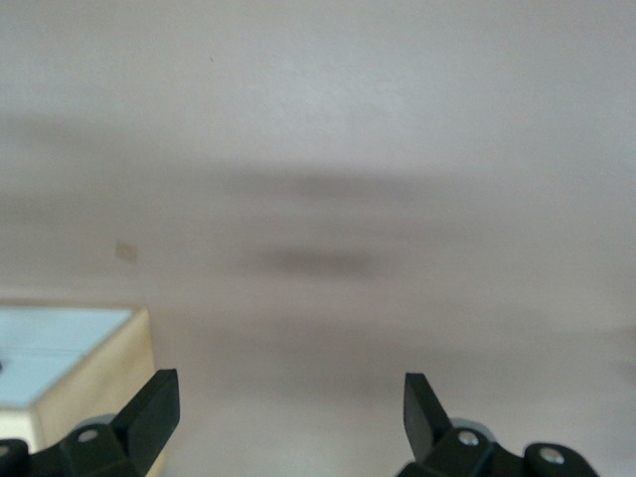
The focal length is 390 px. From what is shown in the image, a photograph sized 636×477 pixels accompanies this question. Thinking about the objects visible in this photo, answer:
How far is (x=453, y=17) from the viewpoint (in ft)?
1.327

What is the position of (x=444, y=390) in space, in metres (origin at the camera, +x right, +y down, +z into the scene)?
(0.171, 0.207, 0.527)

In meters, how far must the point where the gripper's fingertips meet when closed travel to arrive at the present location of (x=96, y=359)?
0.334

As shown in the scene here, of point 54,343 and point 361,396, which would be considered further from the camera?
point 361,396

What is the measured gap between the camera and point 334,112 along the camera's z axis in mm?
436

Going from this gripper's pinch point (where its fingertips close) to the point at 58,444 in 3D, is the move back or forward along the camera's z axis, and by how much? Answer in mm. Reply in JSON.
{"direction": "back", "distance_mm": 59}

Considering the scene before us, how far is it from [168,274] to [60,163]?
186 mm

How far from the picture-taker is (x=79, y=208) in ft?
1.571

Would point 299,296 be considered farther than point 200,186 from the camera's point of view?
Yes

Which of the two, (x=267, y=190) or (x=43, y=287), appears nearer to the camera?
(x=267, y=190)

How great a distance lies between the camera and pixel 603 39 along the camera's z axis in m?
0.404

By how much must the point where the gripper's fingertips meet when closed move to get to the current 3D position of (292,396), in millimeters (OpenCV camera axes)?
(-28, 160, 377)

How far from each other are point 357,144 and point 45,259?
430 millimetres

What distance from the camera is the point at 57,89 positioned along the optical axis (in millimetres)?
441

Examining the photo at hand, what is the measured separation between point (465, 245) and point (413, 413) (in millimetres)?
372

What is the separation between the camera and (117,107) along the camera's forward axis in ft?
1.457

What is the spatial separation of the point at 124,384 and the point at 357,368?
0.962ft

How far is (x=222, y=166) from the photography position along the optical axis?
1.502 ft

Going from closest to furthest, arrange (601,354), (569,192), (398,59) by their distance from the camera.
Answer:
(398,59) → (569,192) → (601,354)

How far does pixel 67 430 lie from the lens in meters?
0.360

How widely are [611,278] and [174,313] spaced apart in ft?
1.845

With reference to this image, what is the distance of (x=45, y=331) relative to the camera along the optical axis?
448 millimetres

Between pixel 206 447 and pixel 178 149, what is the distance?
0.435 metres

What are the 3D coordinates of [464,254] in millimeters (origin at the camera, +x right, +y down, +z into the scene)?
(178, 18, 474)

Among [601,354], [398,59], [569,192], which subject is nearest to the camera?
[398,59]

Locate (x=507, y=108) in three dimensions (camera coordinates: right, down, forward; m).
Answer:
(0.209, -0.147, 0.427)

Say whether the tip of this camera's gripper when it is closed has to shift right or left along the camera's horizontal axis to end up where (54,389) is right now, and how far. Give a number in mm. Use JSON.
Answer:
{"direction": "left", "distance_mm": 231}
